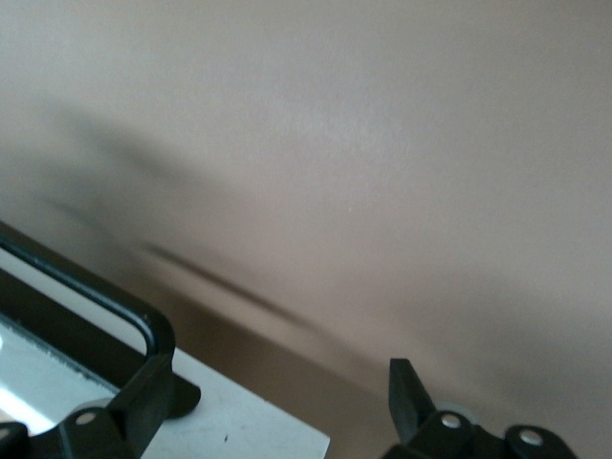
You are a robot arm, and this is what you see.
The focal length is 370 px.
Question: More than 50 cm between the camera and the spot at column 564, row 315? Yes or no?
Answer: no

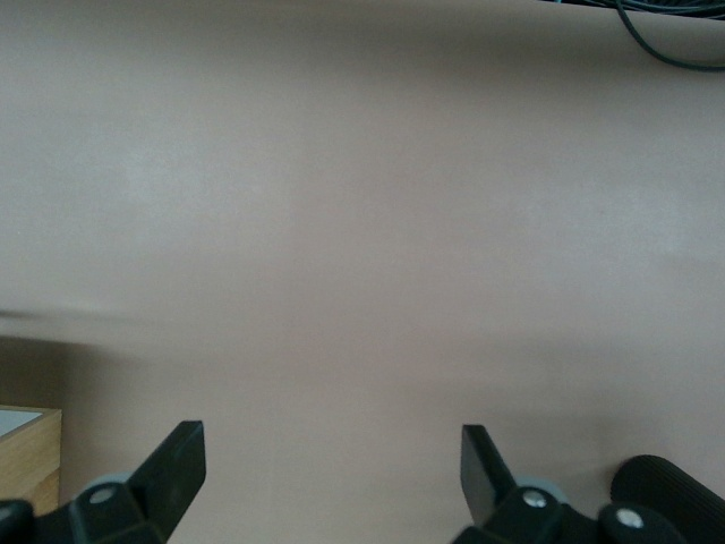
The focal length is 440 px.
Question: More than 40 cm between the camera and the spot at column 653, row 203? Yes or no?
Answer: yes

